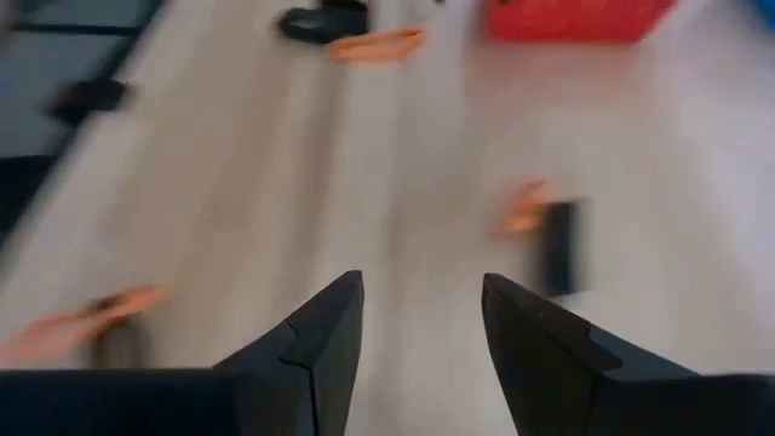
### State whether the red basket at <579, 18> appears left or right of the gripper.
Right

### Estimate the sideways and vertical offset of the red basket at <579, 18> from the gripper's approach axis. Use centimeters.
13.5 cm right; 9.6 cm up

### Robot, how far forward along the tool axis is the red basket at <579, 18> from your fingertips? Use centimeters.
24.0 cm

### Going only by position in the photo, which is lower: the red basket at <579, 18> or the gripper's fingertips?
The gripper's fingertips

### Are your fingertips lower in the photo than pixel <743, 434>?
No

